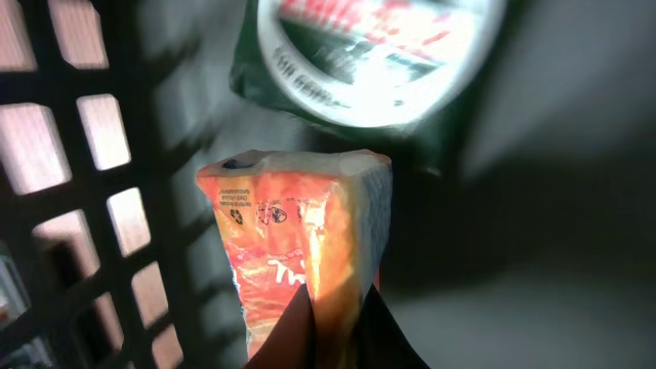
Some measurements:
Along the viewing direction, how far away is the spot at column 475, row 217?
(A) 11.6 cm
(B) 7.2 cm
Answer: (A) 11.6 cm
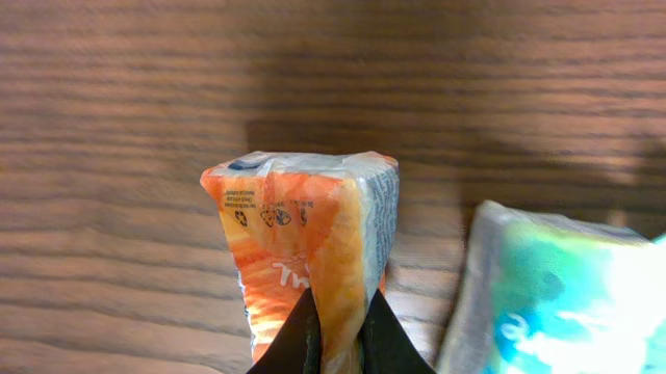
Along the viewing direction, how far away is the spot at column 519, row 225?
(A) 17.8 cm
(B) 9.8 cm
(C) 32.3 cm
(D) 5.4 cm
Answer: (B) 9.8 cm
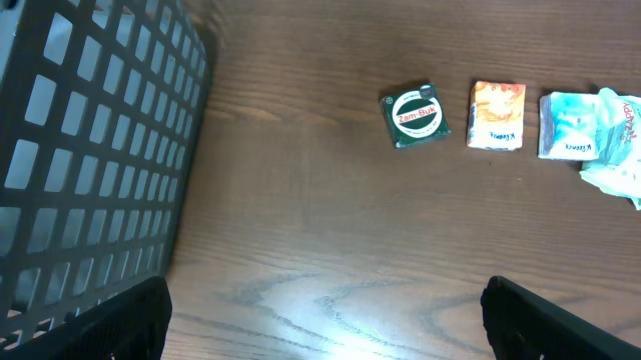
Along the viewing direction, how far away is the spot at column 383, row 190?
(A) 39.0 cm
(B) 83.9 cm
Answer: (A) 39.0 cm
